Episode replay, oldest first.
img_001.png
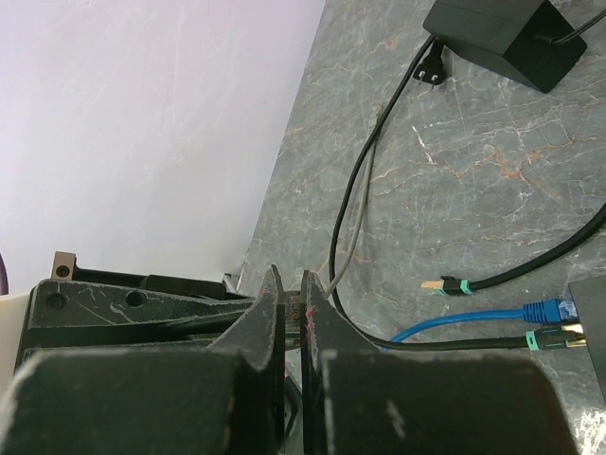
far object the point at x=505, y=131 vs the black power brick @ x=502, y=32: The point at x=505, y=131
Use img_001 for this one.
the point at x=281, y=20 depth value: 0.711 metres
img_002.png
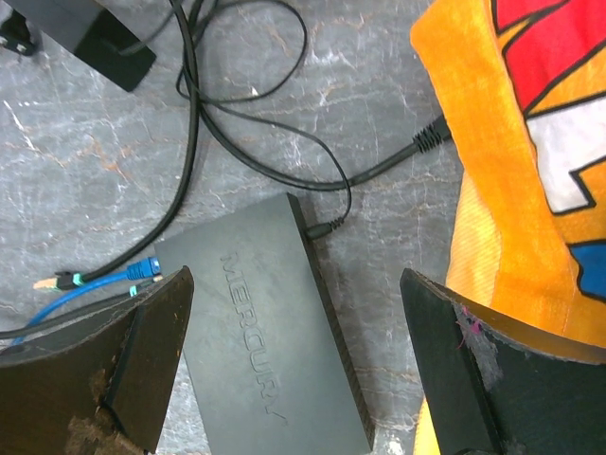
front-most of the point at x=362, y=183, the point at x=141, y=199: The point at x=362, y=183
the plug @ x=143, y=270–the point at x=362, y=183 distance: 0.163 metres
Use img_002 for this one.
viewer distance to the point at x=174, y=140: 0.279 metres
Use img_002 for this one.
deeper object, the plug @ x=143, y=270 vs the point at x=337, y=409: The plug @ x=143, y=270
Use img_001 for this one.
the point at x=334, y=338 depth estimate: 0.082 metres
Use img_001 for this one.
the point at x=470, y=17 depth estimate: 0.266 metres
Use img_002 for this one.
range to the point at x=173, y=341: 0.128 metres
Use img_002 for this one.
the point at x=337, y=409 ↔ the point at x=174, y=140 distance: 0.217 metres
